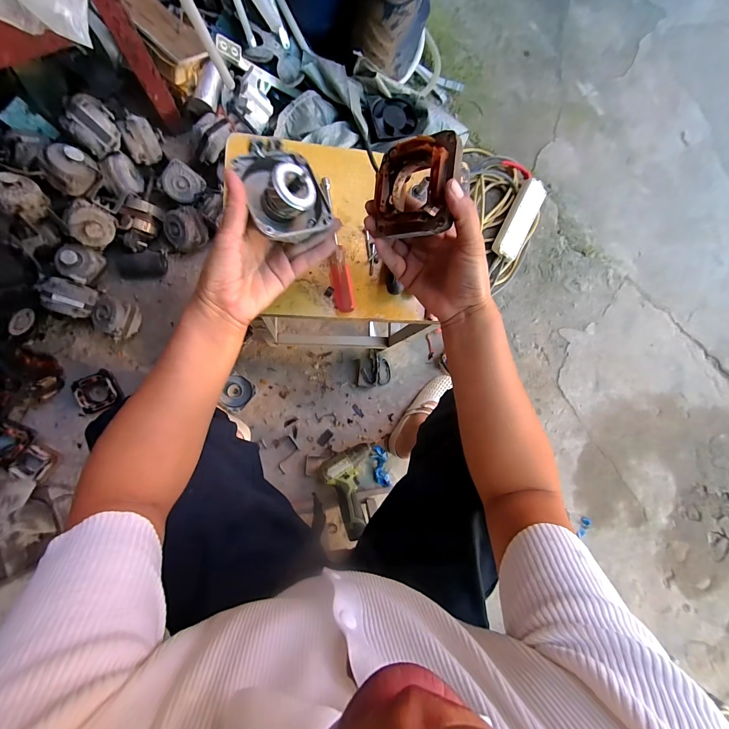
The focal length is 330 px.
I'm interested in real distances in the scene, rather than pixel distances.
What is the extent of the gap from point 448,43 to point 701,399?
135.9cm

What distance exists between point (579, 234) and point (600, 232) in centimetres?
9.8

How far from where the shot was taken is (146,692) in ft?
0.564

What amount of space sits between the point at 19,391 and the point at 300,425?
581 mm

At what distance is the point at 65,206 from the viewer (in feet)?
2.279

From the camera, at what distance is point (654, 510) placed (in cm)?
98.4

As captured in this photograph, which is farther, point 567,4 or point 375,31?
point 567,4

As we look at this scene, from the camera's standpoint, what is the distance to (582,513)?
0.956 m

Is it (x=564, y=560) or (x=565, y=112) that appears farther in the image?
(x=565, y=112)

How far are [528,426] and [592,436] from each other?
2.736 ft

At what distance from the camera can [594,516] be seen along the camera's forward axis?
946mm

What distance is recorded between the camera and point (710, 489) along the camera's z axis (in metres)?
1.033

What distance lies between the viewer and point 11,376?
26.63 inches

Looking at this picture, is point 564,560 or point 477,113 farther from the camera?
point 477,113

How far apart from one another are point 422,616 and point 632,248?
50.77 inches

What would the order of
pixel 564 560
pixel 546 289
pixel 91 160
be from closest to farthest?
pixel 564 560 → pixel 91 160 → pixel 546 289

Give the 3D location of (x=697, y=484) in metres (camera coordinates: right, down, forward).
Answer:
(1.037, 0.375, 1.029)

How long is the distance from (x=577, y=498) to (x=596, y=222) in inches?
33.99

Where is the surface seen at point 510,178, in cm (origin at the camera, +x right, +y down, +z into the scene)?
(41.9, -53.0, 94.4)

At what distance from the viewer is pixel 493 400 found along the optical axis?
0.336 metres

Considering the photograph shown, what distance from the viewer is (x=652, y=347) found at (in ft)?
3.415

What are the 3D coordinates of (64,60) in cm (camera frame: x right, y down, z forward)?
(-61.8, -62.7, 68.0)

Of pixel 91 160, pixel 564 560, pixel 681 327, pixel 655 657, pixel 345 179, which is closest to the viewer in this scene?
pixel 655 657
